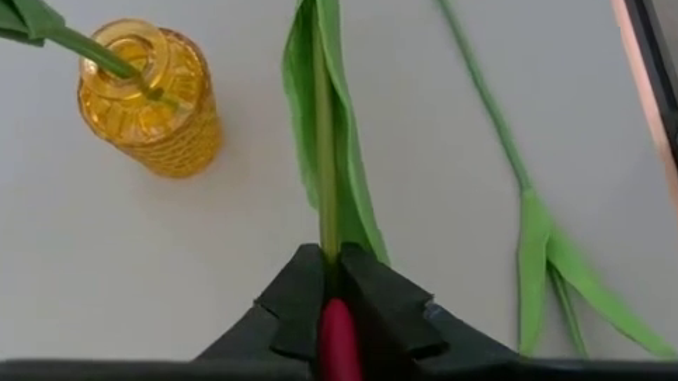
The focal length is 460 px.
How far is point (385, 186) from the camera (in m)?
0.300
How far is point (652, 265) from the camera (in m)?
0.274
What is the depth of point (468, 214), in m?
0.290
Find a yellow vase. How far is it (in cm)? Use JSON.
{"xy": [160, 124], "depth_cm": 23.2}
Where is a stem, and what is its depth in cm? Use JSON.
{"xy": [500, 124], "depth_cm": 30.5}
